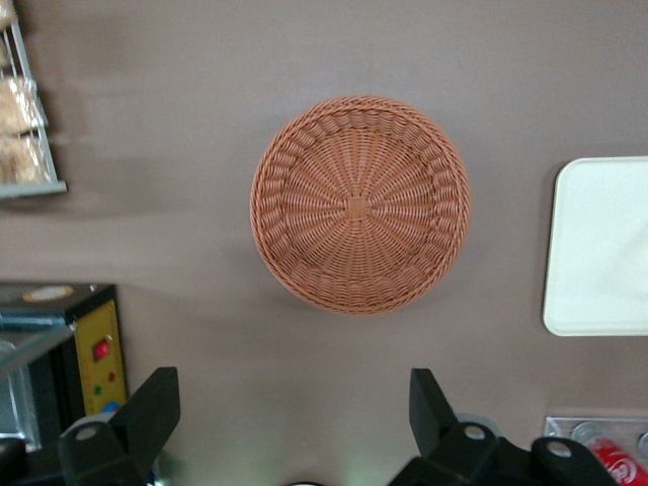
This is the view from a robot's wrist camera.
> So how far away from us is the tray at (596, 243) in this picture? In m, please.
0.57 meters, roughly.
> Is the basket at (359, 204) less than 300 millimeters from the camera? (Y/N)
N.
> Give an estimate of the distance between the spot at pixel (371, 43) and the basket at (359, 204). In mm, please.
~216 millimeters
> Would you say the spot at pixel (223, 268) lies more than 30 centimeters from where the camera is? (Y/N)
Y.
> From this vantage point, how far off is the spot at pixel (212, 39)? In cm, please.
53 centimeters or so.
